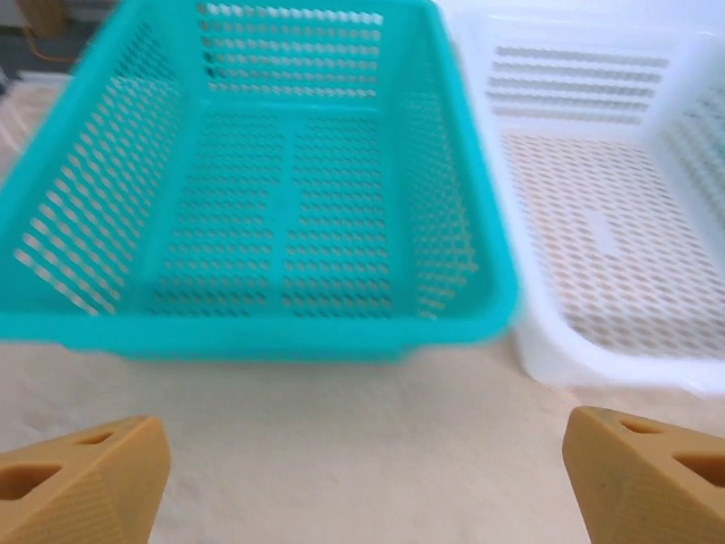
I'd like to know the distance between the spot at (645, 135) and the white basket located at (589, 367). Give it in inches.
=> 14.6 in
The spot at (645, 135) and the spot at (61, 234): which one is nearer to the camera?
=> the spot at (61, 234)
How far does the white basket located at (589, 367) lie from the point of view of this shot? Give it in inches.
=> 7.5 in
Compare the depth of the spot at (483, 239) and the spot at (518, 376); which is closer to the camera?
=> the spot at (483, 239)
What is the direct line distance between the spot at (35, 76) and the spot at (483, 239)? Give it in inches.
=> 20.3 in
